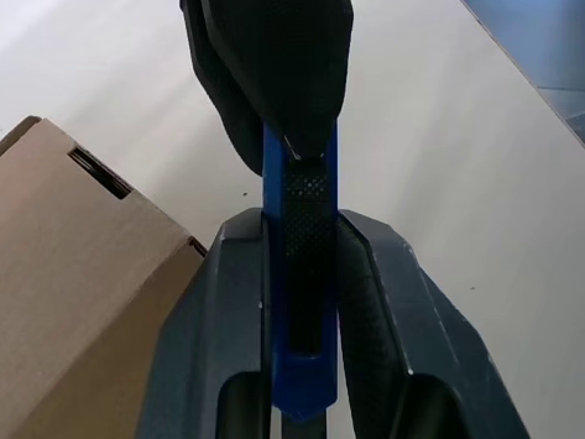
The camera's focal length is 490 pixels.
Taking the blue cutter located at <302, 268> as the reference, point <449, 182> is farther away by 11.9 cm.
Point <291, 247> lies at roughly 9.4 cm from the camera.
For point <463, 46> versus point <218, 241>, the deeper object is point <463, 46>.
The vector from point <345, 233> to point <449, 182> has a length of 13.8 cm.
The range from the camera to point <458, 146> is 22.2 cm.
